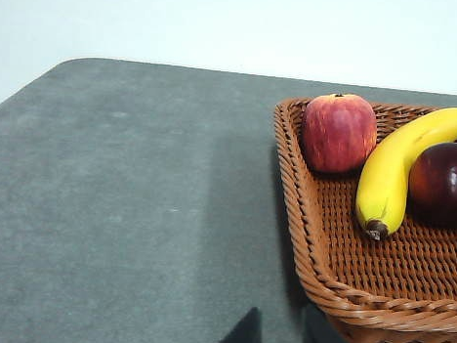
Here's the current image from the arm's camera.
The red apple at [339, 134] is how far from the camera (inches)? The red apple at [339, 134] appears at a camera distance of 14.9 in.
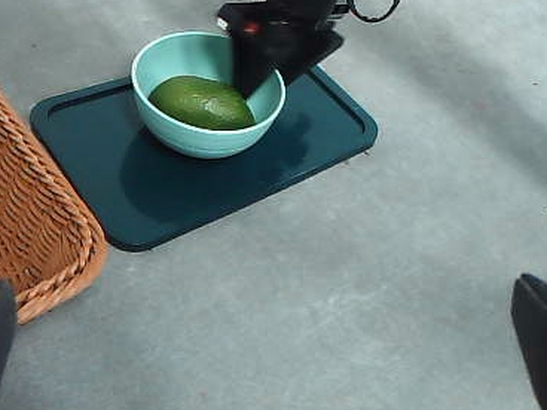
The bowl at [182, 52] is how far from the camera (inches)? The bowl at [182, 52] appears at a camera distance of 21.7 in.
